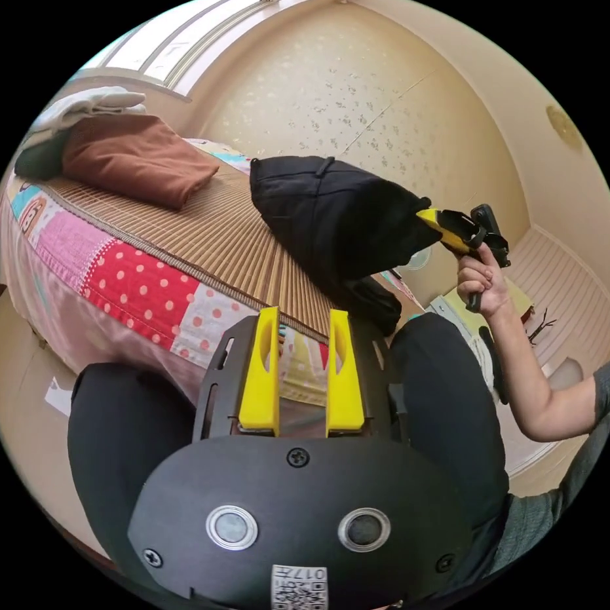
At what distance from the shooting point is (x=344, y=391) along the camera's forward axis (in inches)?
2.75

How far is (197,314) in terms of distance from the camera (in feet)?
0.540

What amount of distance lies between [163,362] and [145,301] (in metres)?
0.066

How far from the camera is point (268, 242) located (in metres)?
0.356

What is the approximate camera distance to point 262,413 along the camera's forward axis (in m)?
0.062

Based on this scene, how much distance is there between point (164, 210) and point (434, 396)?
1.629ft

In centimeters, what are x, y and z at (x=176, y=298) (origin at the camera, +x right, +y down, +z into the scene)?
(-12.5, -0.8, 15.6)

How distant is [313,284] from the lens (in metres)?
0.345

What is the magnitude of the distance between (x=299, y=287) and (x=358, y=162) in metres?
1.583

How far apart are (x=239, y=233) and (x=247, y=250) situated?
0.052 meters

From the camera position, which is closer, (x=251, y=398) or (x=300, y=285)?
(x=251, y=398)

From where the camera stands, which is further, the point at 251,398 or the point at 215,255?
the point at 215,255

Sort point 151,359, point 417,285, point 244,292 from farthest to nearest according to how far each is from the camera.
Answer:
point 417,285 → point 244,292 → point 151,359

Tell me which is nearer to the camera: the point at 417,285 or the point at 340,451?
the point at 340,451

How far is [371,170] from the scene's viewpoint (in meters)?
1.299

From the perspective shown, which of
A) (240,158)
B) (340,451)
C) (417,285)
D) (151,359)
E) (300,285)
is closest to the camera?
(340,451)

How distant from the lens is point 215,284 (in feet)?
0.633

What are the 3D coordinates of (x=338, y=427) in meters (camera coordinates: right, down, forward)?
(0.012, 0.045, 0.059)

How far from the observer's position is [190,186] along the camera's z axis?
0.232 metres

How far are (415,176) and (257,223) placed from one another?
1.722m

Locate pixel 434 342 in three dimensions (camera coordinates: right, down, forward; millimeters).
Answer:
(225, 63, 271)

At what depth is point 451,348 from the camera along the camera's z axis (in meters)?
0.249

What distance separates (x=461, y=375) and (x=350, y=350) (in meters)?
0.262
